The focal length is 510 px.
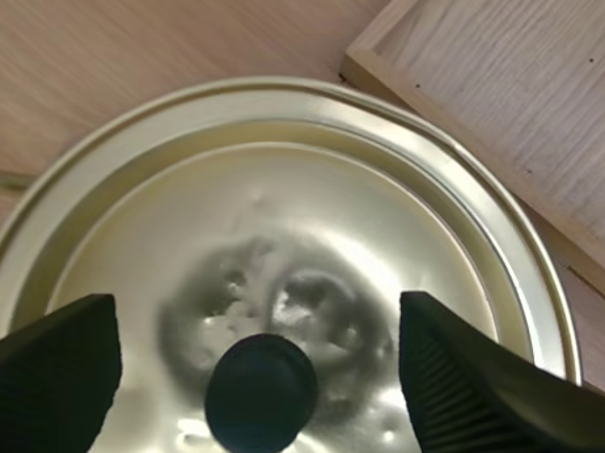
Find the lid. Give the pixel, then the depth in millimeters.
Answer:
(317,219), 147 millimeters

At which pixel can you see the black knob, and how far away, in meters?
[262,396], 0.115 meters

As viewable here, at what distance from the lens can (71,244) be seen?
0.482 feet

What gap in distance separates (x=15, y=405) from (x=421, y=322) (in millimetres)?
75

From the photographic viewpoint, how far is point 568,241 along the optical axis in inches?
7.75

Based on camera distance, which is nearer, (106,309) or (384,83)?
(106,309)

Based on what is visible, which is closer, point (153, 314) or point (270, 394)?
point (270, 394)

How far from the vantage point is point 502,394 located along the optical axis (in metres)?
0.071

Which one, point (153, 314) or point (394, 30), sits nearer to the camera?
point (153, 314)

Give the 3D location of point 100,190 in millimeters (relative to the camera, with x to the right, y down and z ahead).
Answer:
(-58, -10, 146)

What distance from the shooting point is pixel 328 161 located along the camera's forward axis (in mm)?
151

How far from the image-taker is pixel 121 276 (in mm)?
148

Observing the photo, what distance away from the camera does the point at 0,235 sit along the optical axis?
0.467 feet

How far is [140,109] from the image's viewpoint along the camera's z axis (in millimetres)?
146

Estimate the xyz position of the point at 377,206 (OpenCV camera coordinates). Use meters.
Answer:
(0.022, -0.006, 0.148)

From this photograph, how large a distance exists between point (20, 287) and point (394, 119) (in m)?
0.116

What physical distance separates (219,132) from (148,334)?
6.0 centimetres

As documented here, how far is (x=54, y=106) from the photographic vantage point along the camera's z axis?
0.726ft

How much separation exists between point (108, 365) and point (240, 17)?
0.538 ft
